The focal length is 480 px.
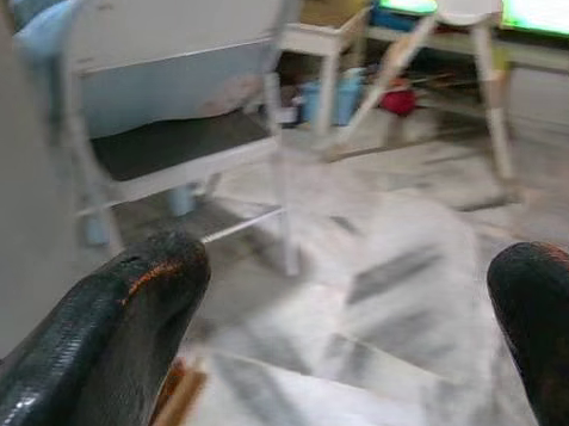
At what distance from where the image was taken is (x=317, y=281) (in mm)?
1226

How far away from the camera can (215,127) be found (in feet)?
3.388

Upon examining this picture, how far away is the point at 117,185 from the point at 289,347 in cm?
49.5

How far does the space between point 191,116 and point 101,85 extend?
22.3cm

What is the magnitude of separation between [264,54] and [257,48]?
29 millimetres

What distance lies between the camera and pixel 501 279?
0.096 m

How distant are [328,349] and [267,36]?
65.8cm

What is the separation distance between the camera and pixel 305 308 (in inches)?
45.13

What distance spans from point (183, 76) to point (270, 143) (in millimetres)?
227

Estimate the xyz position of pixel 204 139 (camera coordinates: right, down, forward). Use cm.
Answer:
(-16.0, -14.8, 99.3)

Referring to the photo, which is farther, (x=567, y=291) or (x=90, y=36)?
(x=90, y=36)

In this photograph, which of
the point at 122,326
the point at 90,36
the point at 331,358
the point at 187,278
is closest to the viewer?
the point at 122,326

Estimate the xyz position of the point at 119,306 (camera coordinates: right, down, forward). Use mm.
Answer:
(-23, 13, 68)

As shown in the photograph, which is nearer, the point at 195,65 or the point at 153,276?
the point at 153,276

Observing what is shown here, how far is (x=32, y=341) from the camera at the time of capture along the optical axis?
0.062 m

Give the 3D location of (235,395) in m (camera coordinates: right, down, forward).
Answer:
(-0.097, 0.363, 0.950)

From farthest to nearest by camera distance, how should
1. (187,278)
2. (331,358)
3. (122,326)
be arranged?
(331,358) > (187,278) > (122,326)

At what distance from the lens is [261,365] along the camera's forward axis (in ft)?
3.304

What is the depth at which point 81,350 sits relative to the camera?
0.061 meters

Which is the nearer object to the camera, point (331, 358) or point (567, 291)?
point (567, 291)

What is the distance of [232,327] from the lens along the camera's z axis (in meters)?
1.092

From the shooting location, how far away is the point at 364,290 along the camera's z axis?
1.201m

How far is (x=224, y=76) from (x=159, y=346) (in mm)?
945
